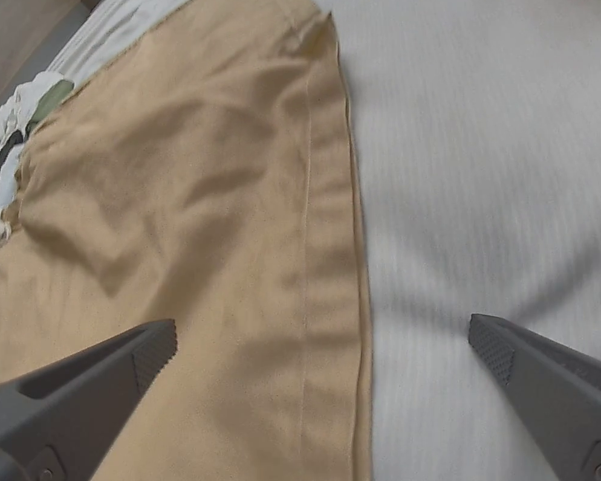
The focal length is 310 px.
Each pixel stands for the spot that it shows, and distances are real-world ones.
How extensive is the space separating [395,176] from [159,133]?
0.129 m

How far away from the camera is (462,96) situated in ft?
0.350

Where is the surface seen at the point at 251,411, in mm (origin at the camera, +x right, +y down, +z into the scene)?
(-18, 64, 112)

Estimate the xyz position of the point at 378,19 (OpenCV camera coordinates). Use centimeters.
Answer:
(4.5, -12.6, 14.8)

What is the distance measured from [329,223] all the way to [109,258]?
139 mm

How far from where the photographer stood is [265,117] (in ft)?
0.488

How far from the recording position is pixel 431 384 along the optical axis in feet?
0.280

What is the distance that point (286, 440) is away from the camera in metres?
0.102

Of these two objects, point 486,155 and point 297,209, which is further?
point 297,209

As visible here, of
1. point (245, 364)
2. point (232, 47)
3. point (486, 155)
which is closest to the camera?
point (486, 155)

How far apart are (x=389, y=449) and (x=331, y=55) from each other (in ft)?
0.544

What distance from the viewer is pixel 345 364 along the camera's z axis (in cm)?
10.0

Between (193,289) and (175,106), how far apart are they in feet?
0.325

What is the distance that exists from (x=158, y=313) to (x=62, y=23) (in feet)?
4.597

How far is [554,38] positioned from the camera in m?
0.090

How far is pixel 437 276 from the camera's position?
9.4 cm

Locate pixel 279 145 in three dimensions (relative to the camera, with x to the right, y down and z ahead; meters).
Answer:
(-0.011, -0.046, 0.148)

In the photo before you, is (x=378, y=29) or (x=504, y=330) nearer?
(x=504, y=330)

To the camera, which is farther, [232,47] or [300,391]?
[232,47]

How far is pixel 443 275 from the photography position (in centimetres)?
9.3

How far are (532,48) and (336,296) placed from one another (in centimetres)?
13.1

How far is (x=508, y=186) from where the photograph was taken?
8.9cm

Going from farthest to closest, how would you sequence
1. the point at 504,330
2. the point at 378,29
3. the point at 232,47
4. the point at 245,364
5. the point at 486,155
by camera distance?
the point at 232,47 > the point at 378,29 > the point at 245,364 > the point at 486,155 > the point at 504,330
